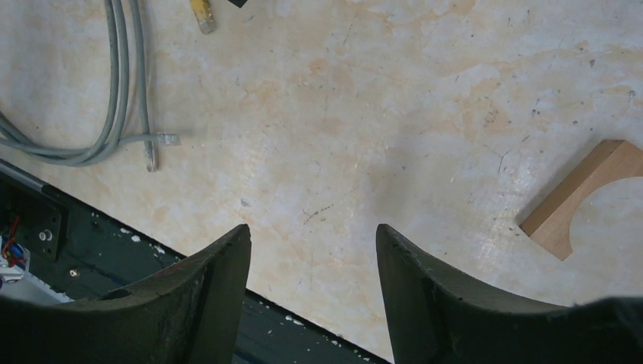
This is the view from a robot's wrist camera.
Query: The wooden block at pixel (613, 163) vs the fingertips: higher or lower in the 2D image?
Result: higher
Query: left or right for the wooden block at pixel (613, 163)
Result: right
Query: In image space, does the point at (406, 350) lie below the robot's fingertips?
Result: yes
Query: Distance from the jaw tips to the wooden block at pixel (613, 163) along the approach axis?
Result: approx. 1.9 inches
